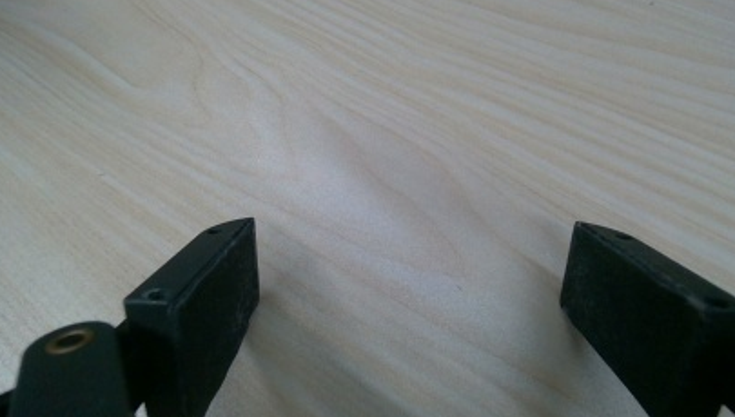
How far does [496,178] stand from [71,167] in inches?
5.23

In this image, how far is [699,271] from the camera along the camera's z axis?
10.5 centimetres

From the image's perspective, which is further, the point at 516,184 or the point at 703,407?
the point at 516,184

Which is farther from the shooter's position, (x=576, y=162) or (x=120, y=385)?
(x=576, y=162)

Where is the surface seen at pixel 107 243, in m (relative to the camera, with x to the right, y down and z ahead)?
(-0.073, 0.010, 0.111)

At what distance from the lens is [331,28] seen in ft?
0.51

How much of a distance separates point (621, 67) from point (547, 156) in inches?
2.16

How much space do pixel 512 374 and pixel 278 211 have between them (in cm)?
7.6

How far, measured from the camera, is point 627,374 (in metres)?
0.07

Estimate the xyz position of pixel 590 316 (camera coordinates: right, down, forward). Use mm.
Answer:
(45, 22, 79)

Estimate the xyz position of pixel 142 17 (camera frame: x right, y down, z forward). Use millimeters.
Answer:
(-92, -78, 161)

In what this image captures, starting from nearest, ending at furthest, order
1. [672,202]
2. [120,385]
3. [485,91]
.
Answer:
[120,385] < [672,202] < [485,91]

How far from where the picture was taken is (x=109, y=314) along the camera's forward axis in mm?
101

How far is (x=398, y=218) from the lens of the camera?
0.375 ft

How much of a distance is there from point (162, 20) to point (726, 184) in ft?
0.68

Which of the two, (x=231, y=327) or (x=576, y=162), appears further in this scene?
(x=576, y=162)

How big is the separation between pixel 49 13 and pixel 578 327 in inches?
8.74

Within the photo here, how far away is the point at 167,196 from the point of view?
118 mm

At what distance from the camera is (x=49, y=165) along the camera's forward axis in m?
0.12

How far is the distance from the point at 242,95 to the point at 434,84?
68 mm

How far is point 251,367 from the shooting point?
0.09 metres

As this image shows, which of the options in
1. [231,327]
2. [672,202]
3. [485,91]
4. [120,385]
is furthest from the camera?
[485,91]

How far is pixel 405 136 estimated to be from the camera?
129mm
